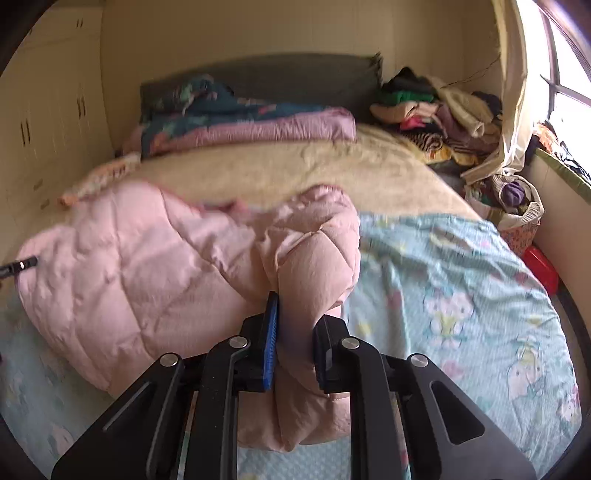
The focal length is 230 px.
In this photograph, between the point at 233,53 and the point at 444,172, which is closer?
the point at 444,172

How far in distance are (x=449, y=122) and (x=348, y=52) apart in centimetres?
107.3

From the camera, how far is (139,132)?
3.574 feet

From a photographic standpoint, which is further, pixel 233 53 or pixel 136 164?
pixel 233 53

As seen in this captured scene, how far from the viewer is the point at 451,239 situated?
0.353 meters

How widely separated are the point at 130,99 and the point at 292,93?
5.760ft

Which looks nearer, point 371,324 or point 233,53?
point 371,324

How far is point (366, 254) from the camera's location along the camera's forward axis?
340 millimetres

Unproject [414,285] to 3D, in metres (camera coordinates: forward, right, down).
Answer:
(0.279, 0.167, 0.059)

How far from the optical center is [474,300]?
0.244 m

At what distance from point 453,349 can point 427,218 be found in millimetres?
301

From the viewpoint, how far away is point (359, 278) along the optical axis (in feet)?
0.996

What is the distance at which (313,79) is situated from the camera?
4.651 ft

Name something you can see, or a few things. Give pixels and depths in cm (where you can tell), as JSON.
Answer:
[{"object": "grey headboard", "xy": [296, 74], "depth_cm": 140.9}, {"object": "garment", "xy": [129, 266]}, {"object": "basket", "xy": [518, 211]}]

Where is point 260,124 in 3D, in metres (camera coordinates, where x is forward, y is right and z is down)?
(0.995, -0.165, -0.578)

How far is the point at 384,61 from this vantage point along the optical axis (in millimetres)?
1400

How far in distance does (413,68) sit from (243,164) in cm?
194.9

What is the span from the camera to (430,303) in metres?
0.255
